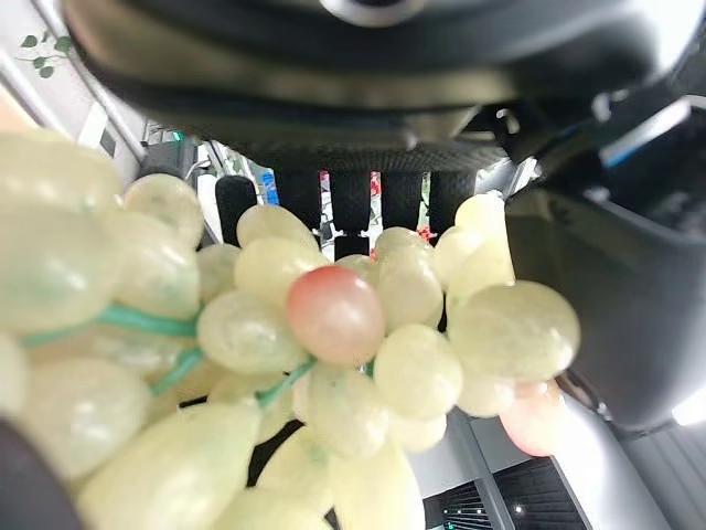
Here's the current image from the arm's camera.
**Question:** In this image, which is closer: the surface at (343, 441) or the surface at (212, 84)? Answer in a sentence.
**Answer:** The surface at (212, 84) is nearer.

**Question:** does the surface at (384, 433) sit further than 0.03 metres away from the lens
**Answer:** Yep

**Question:** What's the distance from my viewpoint to the surface at (313, 372)? Tell me briefly.
**Answer:** Roughly 0.080 metres.

**Question:** How far from the camera would you say the surface at (478, 317) is? Answer in a sentence.
**Answer:** I'd estimate 0.071 metres.

**Question:** At what distance from the camera does the surface at (377, 412) appear? Tell me briefly.
**Answer:** Looks like 0.079 metres.

**Question:** Report the depth value at the surface at (104, 325). Answer in a sentence.
**Answer:** That's 0.066 metres.

**Question:** In three-dimensional space, how far apart are the surface at (104, 325) and the surface at (384, 433)? Tell me briefly.
**Answer:** Estimated: 0.063 metres.

